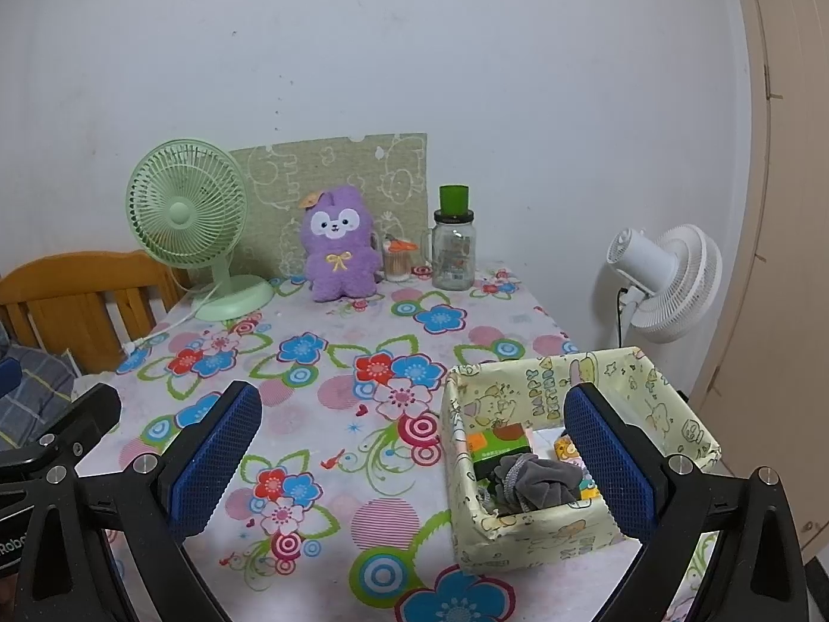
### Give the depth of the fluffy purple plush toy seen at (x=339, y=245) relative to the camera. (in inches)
That's 25.2 in.

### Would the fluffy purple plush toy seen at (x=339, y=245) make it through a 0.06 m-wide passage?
No

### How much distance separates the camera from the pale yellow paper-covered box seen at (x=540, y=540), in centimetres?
Roughly 17.1 cm.

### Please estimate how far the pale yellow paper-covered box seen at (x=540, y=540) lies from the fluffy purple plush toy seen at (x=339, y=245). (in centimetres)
About 55.7 cm, straight-line.

